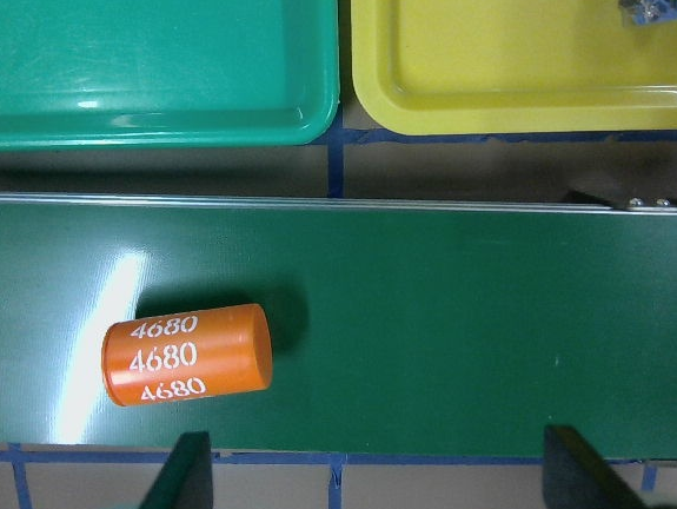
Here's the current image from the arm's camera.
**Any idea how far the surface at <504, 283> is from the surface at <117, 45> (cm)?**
26.9

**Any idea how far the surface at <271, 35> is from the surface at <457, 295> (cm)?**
18.9

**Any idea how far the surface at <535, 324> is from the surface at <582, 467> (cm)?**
18.9

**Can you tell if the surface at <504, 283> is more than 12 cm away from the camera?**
yes

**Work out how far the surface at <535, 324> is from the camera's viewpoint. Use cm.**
30.5

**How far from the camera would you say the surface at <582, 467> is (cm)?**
12.3

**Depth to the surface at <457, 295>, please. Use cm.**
30.1

